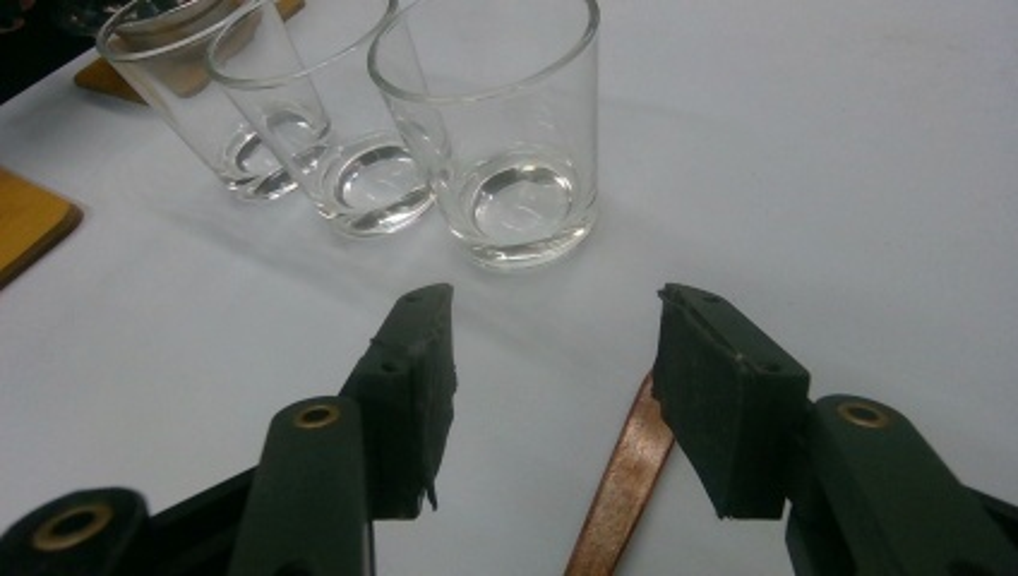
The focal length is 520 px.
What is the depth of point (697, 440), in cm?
8.5
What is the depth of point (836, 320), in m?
0.175
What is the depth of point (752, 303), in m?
0.184
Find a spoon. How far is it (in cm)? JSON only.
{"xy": [625, 474], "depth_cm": 15.3}
